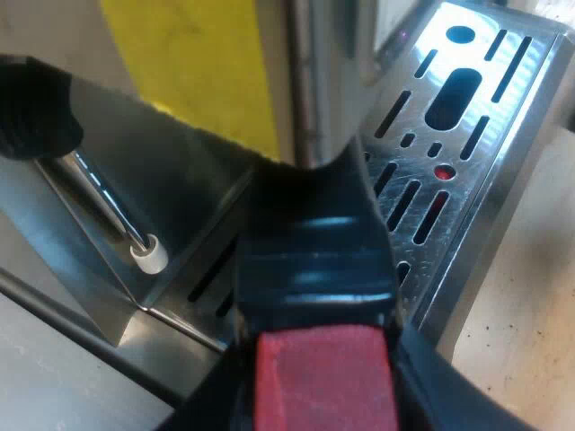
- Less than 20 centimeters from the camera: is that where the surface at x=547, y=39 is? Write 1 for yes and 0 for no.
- 0
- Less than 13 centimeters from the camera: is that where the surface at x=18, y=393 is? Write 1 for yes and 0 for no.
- 0
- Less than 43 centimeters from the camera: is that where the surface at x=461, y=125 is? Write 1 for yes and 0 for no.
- 1
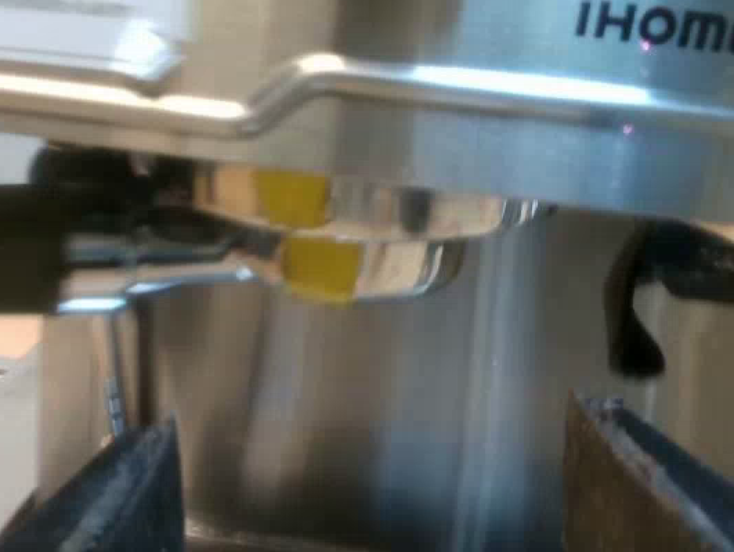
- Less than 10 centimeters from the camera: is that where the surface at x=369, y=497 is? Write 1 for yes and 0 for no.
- 0
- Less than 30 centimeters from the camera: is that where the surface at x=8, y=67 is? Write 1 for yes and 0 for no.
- 1
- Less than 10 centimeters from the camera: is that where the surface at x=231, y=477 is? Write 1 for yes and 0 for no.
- 0
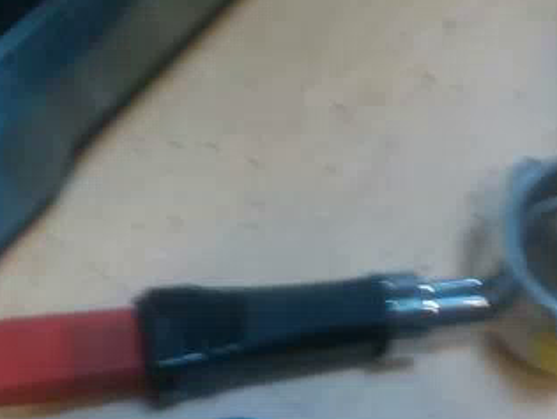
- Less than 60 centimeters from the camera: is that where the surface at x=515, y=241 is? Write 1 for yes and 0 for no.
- 1
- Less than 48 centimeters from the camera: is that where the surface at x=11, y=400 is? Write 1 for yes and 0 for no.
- 1
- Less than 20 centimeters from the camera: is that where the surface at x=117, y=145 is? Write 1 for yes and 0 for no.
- 0
